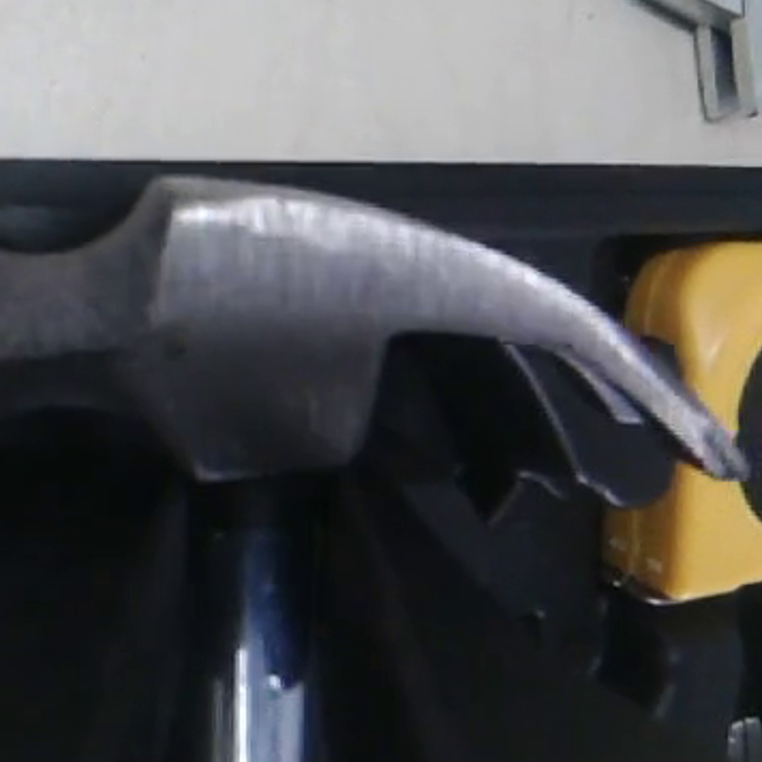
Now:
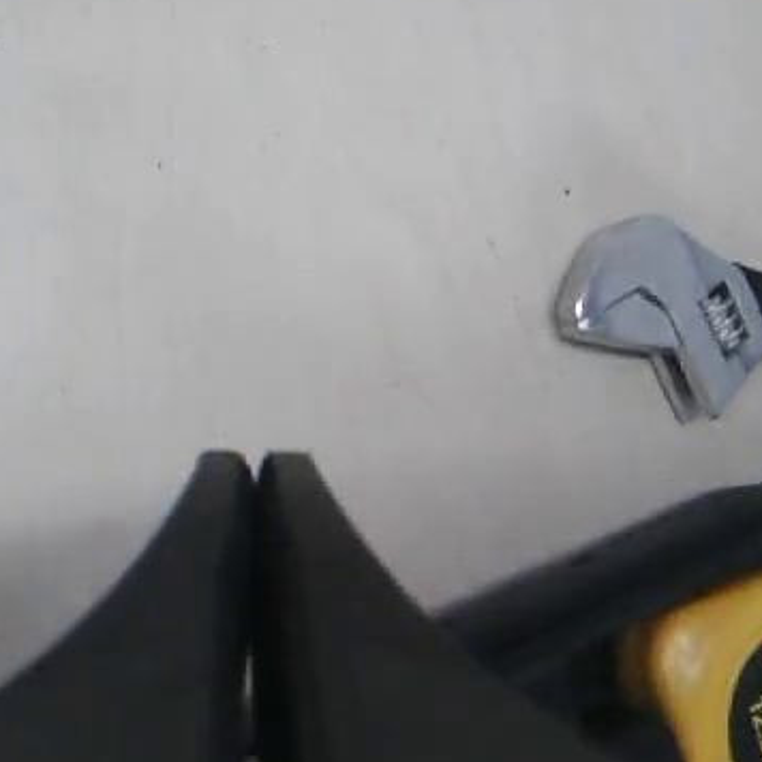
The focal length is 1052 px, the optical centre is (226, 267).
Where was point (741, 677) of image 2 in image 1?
out of view
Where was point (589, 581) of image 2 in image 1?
[634, 177]
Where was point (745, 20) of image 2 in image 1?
out of view
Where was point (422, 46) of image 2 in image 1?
out of view
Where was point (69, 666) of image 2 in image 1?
on the gripper
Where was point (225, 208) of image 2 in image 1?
out of view
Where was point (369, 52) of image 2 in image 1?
out of view
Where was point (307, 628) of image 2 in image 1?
on the gripper
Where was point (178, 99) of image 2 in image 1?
out of view
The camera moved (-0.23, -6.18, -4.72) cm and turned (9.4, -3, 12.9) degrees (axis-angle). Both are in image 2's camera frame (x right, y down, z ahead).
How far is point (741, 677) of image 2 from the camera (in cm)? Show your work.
Same point in image 1: out of view, so can't triangulate
Depth by eye ~ 20.6 cm
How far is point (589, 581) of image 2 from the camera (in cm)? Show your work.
Same point in image 1: (634, 177)
Lens distortion: small
Without the rotation = (634, 177) rotated by (-9.4, 3, -12.9) degrees = (683, 252)
Disparity in y = 252 - 581 = -329 px
Pixels from centre = 252 - 267 = -15 px
Depth = (focal length * move down - pixels from centre * move ahead) / disparity = (1052 * (-6.18) - (-15) * (-4.72)) / (-329) = (-6501.36 - 70.8) / (-329) = -6572.16 / (-329) = 20.0 cm
